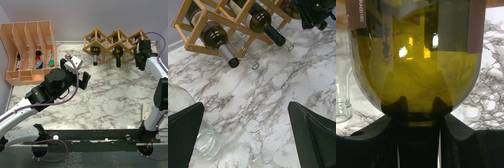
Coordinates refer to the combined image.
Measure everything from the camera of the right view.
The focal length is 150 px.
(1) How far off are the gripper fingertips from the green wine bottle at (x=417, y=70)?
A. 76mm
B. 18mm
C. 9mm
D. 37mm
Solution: A. 76mm
